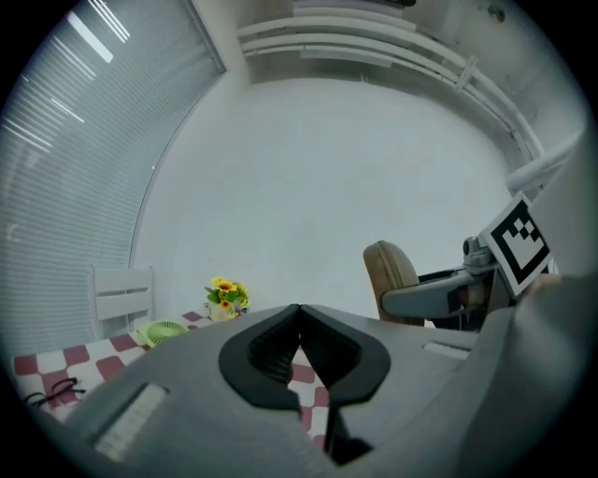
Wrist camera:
**Report the depth value at the spot at (276, 147). Report lengths in inches.**
29.0

**Please tell me the depth of the spot at (405, 298) as seen from the camera. Report lengths in inches.**
4.2

**the camera and the spot at (344, 261) more than 50 in apart?**
No

**What's the depth to the spot at (198, 310)? Report lengths in inches.**
18.6

**From this vantage point, how far off is the spot at (240, 122)? Report lengths in inches.**
31.9

**Let me check the distance from the spot at (405, 298) to the spot at (240, 122). Report lengths in inches.**
49.5

**Along the viewing direction, how far away is the spot at (348, 123)? Report lengths in inches.**
28.7

**How far into the scene is the spot at (169, 246), counting from the camera? Report lengths in inches.**
26.7

